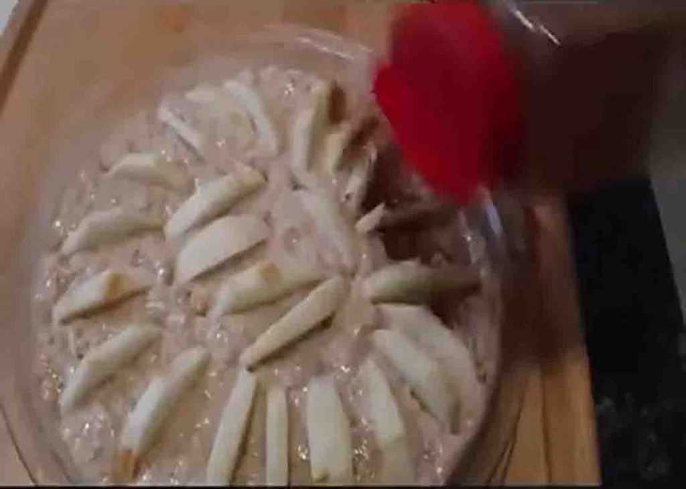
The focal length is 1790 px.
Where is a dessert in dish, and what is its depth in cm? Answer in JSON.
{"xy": [261, 298], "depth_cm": 83.5}
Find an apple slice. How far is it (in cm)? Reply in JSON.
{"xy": [157, 407], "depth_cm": 80.6}
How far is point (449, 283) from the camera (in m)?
0.85
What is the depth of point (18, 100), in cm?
93.6
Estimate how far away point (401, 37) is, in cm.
81.5
